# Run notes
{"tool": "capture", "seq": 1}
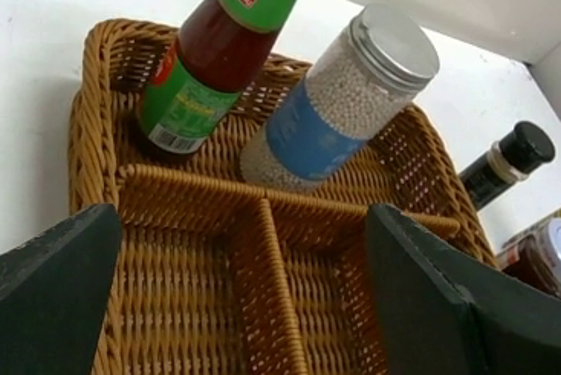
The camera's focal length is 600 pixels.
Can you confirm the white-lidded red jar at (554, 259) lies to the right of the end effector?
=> yes
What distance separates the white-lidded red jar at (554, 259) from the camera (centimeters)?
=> 41.6 cm
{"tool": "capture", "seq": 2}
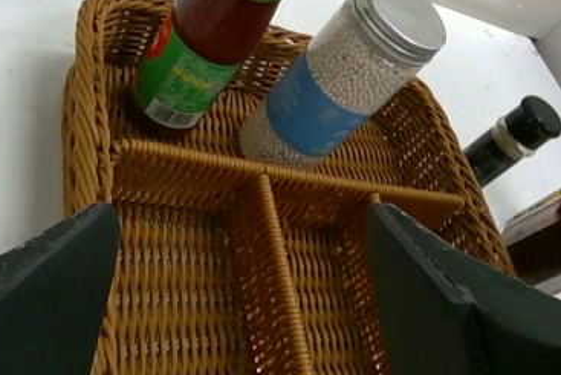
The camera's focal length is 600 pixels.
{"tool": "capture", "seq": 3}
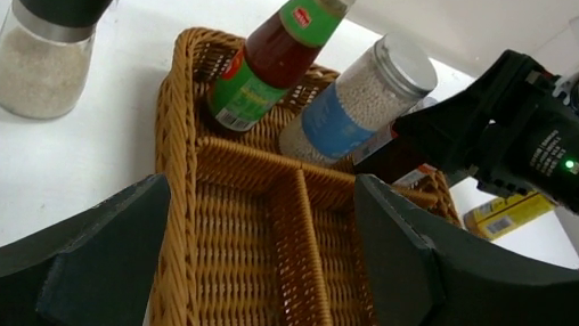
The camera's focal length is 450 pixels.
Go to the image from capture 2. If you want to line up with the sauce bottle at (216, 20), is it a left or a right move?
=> left
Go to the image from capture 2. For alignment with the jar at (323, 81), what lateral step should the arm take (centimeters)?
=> 4.3 cm to the right
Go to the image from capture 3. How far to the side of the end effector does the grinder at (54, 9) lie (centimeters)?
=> 11.9 cm to the left
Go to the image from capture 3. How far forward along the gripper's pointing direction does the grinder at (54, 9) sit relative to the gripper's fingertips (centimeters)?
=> 13.0 cm
